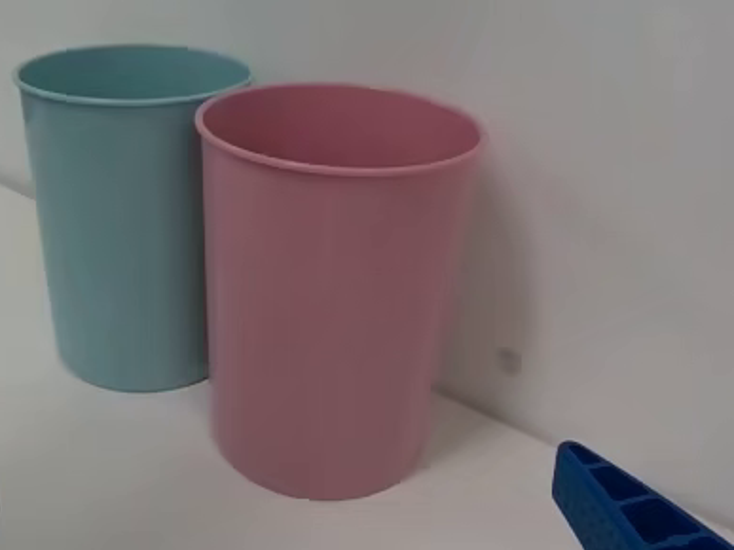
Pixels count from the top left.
The length of the pink bin at 334,249 is about 262 millimeters.
Between the light blue bin at 116,156 and the pink bin at 334,249, the one lying at greater depth is the light blue bin.
For the pink bin at 334,249, the width is 141 millimeters.
